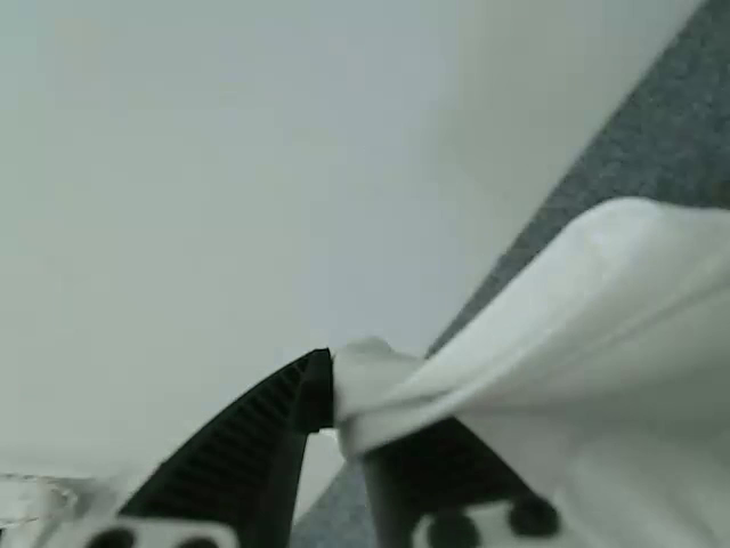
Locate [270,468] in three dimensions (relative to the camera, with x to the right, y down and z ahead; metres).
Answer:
(-0.016, 0.034, 0.091)

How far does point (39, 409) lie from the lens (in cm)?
40.3

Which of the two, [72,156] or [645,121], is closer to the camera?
[72,156]

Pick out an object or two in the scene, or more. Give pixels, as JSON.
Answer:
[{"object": "white shirt", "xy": [549, 367]}]

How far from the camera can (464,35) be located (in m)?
0.38

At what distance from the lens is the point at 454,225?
0.46 m

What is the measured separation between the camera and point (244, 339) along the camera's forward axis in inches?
17.29

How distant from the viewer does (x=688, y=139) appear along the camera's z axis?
40.3 cm

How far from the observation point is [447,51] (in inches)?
15.06

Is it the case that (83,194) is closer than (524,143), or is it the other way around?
(83,194)

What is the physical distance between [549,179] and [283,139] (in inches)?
9.51

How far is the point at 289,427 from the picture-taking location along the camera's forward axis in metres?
0.10

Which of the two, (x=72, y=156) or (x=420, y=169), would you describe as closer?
(x=72, y=156)

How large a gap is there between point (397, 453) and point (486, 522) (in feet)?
0.09

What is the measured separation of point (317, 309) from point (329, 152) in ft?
0.46

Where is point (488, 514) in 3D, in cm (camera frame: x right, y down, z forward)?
(1.8, 3.5, 7.5)

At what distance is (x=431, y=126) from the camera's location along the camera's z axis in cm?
40.5

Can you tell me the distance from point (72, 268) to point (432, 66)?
30.0 cm
